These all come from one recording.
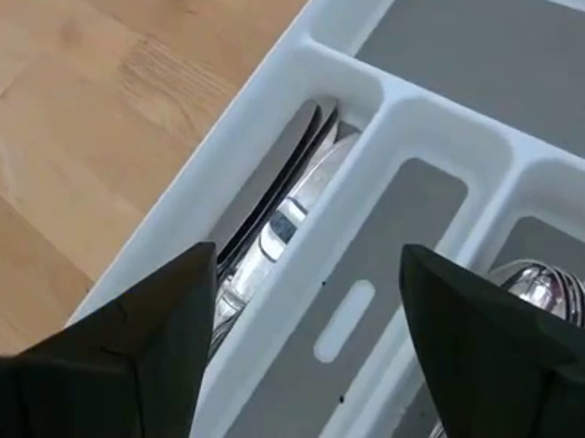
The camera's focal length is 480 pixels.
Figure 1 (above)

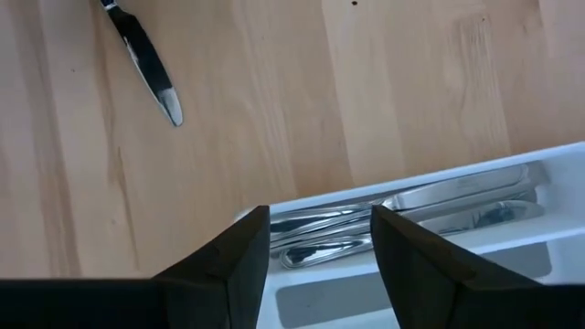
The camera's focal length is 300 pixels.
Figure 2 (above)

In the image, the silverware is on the left.
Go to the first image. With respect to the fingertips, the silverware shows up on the right side of the frame.
